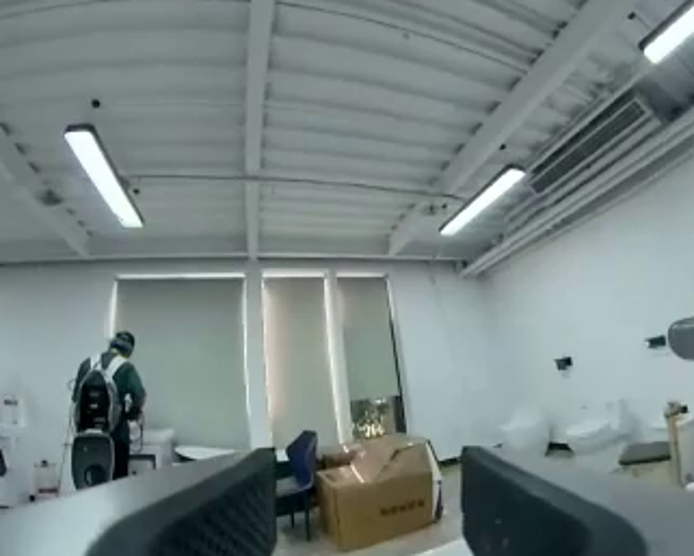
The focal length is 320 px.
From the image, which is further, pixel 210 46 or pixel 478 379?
pixel 478 379

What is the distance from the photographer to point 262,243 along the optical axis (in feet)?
13.004

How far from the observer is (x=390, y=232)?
167.16 inches

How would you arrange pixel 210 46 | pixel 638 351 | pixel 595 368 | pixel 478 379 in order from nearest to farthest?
pixel 210 46, pixel 638 351, pixel 595 368, pixel 478 379

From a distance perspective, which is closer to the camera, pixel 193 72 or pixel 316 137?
pixel 193 72

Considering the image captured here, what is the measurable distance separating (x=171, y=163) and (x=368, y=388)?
3.393 m

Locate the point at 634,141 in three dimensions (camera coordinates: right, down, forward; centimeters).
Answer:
(237.6, -117.7, 204.8)

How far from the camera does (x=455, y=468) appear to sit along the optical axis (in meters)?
3.552

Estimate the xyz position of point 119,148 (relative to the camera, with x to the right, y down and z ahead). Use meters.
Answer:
(-1.786, -1.020, 2.229)

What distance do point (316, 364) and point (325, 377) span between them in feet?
0.647

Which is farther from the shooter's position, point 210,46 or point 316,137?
point 316,137

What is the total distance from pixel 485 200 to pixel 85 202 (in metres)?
3.890

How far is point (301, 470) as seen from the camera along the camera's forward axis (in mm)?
2434

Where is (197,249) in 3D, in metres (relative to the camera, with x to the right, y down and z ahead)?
(-1.779, -0.341, 3.751)

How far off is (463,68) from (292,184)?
163.0 cm

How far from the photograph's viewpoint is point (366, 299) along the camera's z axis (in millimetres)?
4506

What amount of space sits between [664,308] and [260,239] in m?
4.423

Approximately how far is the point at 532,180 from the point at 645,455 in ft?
8.404

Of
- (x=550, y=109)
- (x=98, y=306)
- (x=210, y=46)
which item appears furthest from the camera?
(x=98, y=306)

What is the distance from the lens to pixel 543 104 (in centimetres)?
215.8

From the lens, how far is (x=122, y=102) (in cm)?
185.3

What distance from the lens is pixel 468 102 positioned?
2.190 meters

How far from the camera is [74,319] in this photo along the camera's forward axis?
3374 mm
